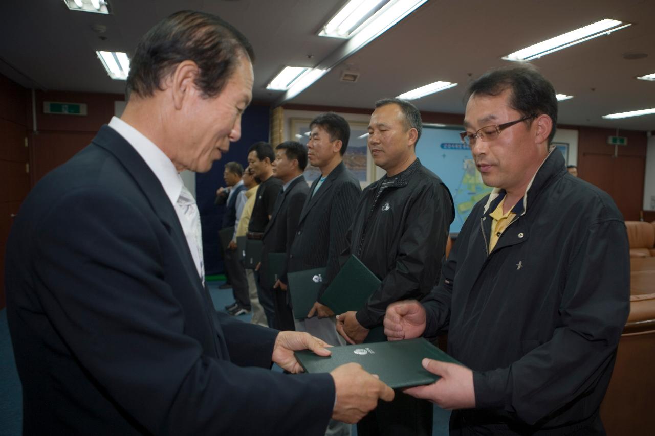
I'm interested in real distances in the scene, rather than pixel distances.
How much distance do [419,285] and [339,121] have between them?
63.4 inches

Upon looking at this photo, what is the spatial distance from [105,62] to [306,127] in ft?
12.2

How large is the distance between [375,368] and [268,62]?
5415mm

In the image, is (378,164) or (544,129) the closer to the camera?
(544,129)

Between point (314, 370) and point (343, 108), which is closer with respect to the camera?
point (314, 370)

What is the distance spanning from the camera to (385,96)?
7555 mm

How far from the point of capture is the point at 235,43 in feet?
3.18

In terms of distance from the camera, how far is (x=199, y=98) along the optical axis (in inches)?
37.0

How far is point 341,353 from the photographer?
49.3 inches

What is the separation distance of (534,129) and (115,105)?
26.0 feet

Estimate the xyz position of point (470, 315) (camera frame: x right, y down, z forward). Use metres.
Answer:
(0.44, 0.30, 1.32)

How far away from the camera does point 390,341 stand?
1.42 meters

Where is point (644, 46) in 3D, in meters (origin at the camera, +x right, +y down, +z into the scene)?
(3.45, -1.87, 4.62)

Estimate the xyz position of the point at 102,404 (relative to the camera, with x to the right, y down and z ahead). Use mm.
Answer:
(-421, 348, 793)

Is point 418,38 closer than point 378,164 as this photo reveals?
No

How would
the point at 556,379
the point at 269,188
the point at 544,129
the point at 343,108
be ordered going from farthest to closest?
the point at 343,108
the point at 269,188
the point at 544,129
the point at 556,379

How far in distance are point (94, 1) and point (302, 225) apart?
3041mm

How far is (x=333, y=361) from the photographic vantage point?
3.91 feet

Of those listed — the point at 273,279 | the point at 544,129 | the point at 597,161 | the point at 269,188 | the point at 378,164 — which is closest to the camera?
the point at 544,129

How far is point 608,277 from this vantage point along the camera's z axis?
104cm

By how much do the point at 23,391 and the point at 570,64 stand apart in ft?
20.6

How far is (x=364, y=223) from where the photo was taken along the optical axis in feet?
7.66

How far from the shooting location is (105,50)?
5.23 meters
